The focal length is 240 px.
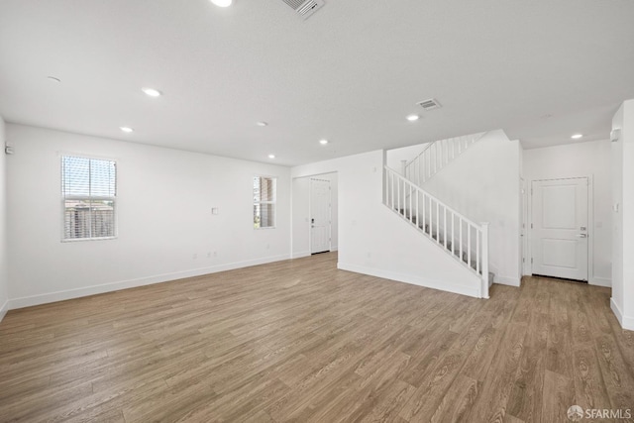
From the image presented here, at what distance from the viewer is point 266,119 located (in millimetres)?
3527

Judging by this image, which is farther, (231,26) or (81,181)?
(81,181)

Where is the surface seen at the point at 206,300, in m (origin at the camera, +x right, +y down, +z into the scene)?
(-1.78, 1.44, 3.92)

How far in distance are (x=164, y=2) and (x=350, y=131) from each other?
2980mm

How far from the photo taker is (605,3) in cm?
154

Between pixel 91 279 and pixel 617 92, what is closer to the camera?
pixel 617 92

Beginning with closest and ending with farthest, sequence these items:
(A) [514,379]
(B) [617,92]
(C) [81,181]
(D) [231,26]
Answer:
(D) [231,26], (A) [514,379], (B) [617,92], (C) [81,181]

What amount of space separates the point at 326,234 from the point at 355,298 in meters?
4.65

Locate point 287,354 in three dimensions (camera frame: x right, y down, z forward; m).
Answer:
(-0.29, 1.42, 2.42)

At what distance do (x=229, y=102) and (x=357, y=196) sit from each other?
3.62 meters

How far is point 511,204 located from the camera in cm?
462

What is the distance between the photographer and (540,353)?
2420mm

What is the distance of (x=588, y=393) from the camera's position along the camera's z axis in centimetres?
187

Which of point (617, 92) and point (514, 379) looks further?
point (617, 92)

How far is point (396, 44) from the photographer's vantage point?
1917 millimetres

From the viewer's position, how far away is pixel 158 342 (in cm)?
267

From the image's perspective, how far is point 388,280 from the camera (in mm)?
5000

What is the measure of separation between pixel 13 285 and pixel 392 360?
5.44 meters

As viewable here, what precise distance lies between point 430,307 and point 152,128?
16.8 feet

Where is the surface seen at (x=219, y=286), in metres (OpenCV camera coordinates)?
(-1.87, 1.44, 4.66)

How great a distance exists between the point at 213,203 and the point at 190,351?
3.88 m

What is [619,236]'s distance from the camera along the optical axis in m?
3.08

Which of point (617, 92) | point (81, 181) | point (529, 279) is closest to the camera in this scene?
point (617, 92)
